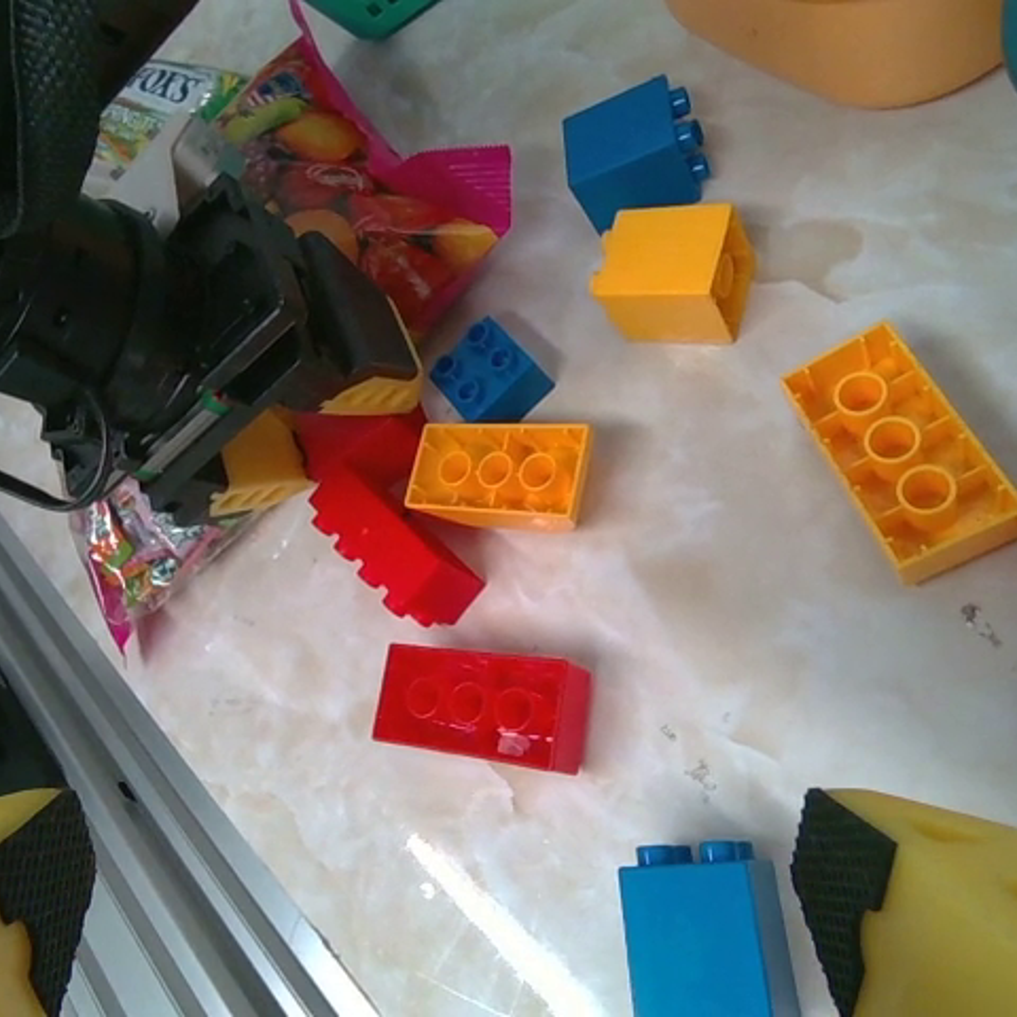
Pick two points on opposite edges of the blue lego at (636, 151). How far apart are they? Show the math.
Actual size: about 4.7 cm
Edge pixels: (567, 174), (702, 131)
Size in the image = sqrt((702 - 567)^2 + (174 - 131)^2) = 142 px
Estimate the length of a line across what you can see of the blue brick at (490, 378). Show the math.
Actual size: about 3.0 cm
Edge pixels: (458, 411), (520, 349)
Size in the image = sqrt((520 - 458)^2 + (411 - 349)^2) = 88 px
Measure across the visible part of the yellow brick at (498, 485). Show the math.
Actual size: about 3.5 cm
Edge pixels: (498, 426), (498, 526)
Size in the image = 526 - 426 = 100 px
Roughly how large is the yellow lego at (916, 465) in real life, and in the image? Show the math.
Actual size: about 6.5 cm
Edge pixels: (842, 346), (973, 557)
Size in the image = sqrt((973 - 842)^2 + (557 - 346)^2) = 248 px
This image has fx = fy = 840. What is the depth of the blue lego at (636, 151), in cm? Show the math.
Depth = focal length * actual size / size in the image = 840 * 4.7 / 142 = 27.8 cm
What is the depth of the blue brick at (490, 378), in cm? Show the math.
Depth = focal length * actual size / size in the image = 840 * 3.0 / 88 = 28.6 cm
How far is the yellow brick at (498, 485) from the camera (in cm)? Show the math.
Depth = focal length * actual size / size in the image = 840 * 3.5 / 100 = 29.4 cm
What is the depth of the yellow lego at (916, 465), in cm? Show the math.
Depth = focal length * actual size / size in the image = 840 * 6.5 / 248 = 22.0 cm
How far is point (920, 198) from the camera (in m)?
0.253
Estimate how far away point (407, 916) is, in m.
0.266
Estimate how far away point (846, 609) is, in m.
0.227
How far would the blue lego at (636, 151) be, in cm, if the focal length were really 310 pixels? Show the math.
Depth = focal length * actual size / size in the image = 310 * 4.7 / 142 = 10.3 cm
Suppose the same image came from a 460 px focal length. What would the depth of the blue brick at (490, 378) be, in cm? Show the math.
Depth = focal length * actual size / size in the image = 460 * 3.0 / 88 = 15.7 cm
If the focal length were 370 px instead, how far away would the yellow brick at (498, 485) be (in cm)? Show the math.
Depth = focal length * actual size / size in the image = 370 * 3.5 / 100 = 12.9 cm
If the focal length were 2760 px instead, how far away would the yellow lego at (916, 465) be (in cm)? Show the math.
Depth = focal length * actual size / size in the image = 2760 * 6.5 / 248 = 72.3 cm
